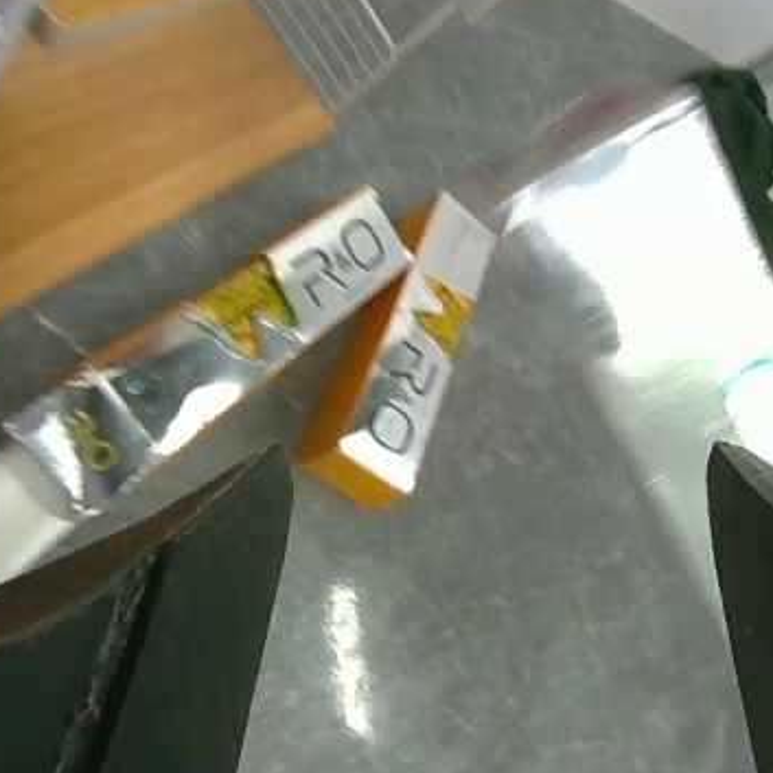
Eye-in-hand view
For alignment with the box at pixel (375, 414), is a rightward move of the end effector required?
nope
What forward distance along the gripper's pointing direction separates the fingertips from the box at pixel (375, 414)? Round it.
Looks like 17 cm.
